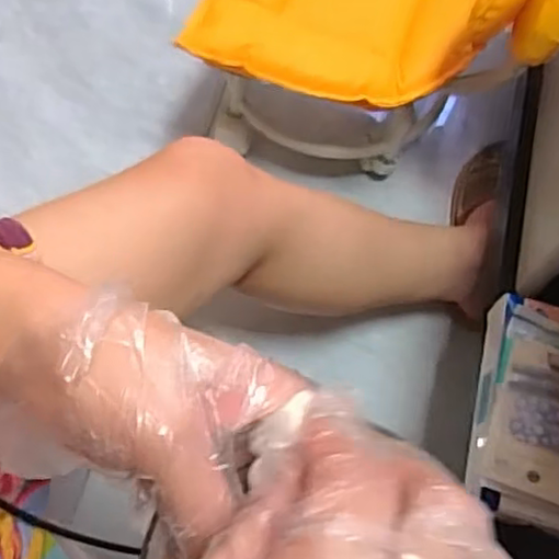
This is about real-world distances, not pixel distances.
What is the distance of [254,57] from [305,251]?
22.2 centimetres

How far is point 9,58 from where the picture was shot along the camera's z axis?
968 millimetres

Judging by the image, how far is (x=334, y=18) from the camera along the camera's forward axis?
77.1 centimetres

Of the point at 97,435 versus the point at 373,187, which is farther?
the point at 373,187

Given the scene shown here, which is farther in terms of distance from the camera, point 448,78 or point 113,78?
point 113,78

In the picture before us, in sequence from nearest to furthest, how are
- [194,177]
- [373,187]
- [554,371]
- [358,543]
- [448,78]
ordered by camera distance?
[358,543], [194,177], [554,371], [448,78], [373,187]

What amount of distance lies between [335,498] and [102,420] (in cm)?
7.7

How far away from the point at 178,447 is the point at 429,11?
2.211 feet

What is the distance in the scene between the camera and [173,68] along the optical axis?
96.0 centimetres

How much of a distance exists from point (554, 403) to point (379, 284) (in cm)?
18.3

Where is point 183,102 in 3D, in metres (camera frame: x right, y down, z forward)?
(-0.130, -0.238, 0.951)

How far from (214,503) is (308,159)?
0.681m

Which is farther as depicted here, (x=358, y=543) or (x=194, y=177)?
(x=194, y=177)

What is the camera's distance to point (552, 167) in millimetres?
742

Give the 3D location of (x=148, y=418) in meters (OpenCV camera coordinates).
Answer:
(-0.041, 0.042, 0.222)

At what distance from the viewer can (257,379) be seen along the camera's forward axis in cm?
25.0

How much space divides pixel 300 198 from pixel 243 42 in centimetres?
20.6

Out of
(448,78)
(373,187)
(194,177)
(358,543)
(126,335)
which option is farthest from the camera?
(373,187)

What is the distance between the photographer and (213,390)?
23.4cm

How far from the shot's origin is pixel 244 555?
0.680ft

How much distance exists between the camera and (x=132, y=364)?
0.230 m

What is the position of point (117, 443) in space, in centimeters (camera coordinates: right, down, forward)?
(-5.1, 5.1, 22.4)

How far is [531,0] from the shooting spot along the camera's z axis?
0.616 m
